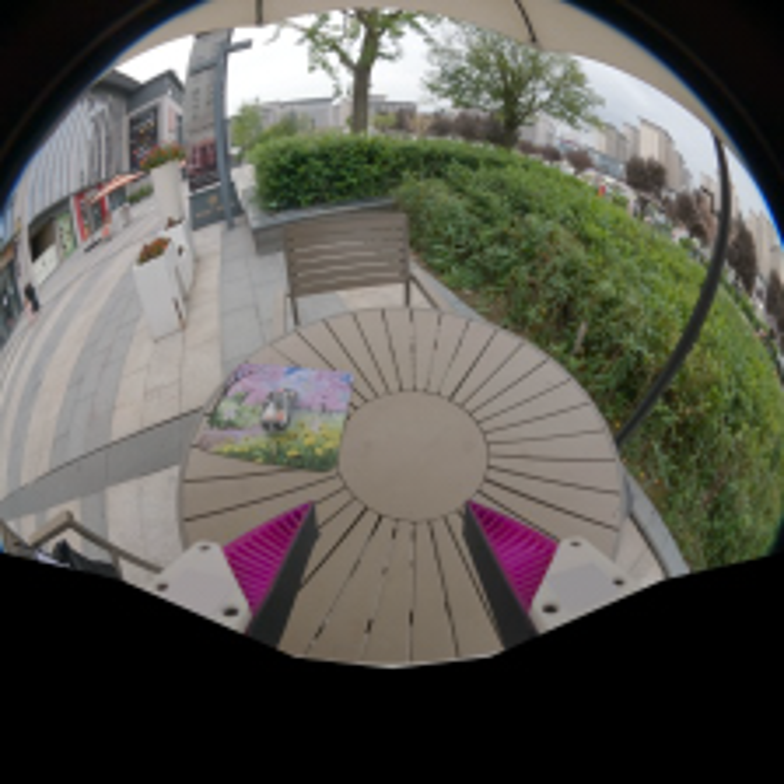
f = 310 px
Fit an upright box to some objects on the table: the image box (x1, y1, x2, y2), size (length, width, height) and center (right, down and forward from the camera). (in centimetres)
colorful floral picture: [200, 364, 354, 472], [26.9, 21.4, 3.4], [-21.7, 2.6, 52.6] cm

